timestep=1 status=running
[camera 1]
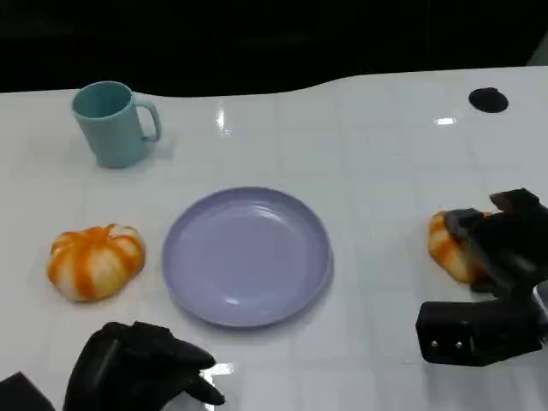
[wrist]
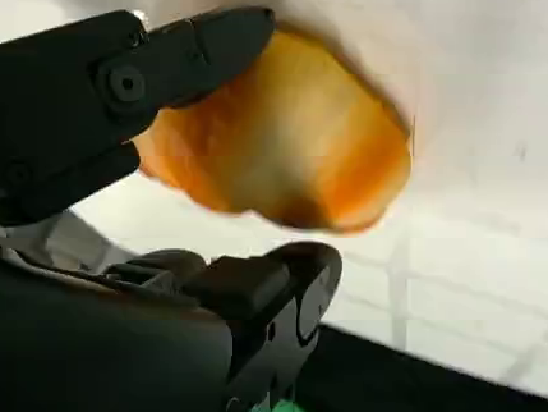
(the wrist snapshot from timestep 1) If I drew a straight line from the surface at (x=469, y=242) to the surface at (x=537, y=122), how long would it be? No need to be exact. About 9 cm
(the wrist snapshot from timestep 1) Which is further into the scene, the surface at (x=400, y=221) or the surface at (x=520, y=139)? The surface at (x=400, y=221)
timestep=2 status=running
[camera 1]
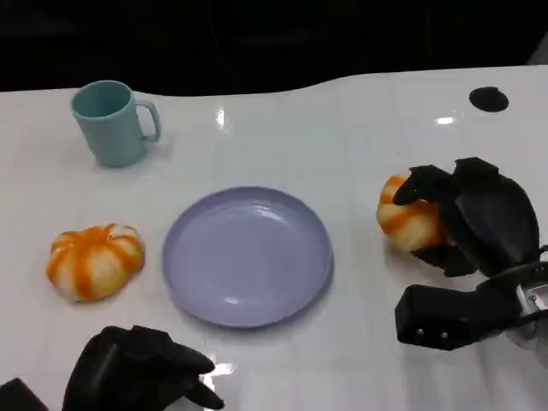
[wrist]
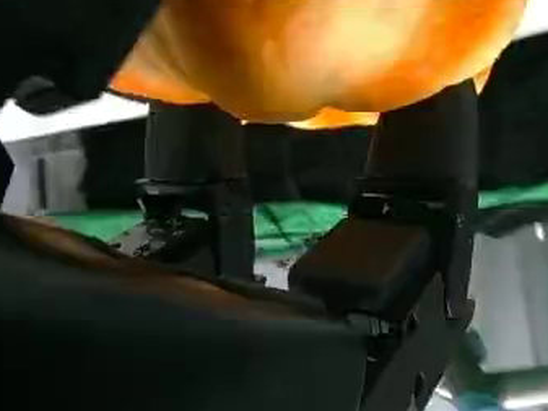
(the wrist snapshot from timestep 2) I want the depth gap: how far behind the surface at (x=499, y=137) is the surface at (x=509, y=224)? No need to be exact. About 38 cm
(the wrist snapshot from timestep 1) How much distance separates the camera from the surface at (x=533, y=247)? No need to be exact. About 20 cm
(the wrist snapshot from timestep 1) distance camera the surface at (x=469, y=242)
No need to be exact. About 22 cm
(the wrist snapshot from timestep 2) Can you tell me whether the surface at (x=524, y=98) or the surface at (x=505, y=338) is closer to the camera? The surface at (x=524, y=98)
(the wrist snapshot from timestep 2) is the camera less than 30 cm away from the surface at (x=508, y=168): No
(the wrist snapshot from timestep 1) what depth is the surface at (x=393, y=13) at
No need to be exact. About 13 cm
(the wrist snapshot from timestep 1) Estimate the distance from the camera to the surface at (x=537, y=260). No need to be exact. About 21 cm
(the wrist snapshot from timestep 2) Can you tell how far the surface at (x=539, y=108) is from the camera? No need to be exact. About 70 cm
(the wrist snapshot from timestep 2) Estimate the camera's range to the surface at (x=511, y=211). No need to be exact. About 109 cm
